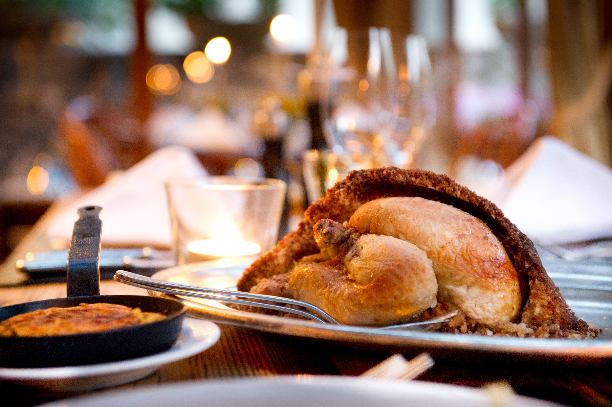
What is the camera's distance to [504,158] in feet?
10.3

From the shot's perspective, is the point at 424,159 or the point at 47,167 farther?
the point at 47,167

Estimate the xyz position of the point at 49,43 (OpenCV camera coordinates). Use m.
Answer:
(-3.80, -2.37, 8.00)

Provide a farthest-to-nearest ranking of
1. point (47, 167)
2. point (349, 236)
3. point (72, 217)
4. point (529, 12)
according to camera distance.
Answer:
1. point (47, 167)
2. point (529, 12)
3. point (72, 217)
4. point (349, 236)

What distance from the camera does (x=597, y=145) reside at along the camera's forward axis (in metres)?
3.56

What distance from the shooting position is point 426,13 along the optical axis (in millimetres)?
5605

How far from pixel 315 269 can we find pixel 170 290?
142 millimetres

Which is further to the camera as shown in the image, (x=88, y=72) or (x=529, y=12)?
(x=88, y=72)

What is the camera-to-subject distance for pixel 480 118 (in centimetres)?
616

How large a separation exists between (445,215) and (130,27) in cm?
824

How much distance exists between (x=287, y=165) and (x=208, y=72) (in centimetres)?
664

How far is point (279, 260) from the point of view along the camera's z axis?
0.60 metres

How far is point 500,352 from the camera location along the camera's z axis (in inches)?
16.1

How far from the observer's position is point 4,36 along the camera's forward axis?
26.1 ft

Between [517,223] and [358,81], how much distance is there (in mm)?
543

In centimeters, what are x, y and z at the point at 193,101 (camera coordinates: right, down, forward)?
(-180, -163, 865)

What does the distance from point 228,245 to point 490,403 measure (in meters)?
0.68

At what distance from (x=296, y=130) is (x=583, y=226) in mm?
2822

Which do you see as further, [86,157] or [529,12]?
[529,12]

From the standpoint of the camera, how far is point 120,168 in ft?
13.5

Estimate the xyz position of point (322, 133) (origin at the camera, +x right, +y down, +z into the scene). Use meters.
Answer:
(0.05, -0.24, 1.83)

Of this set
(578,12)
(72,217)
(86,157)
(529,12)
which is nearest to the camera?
(72,217)

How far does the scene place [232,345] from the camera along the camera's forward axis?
51 cm
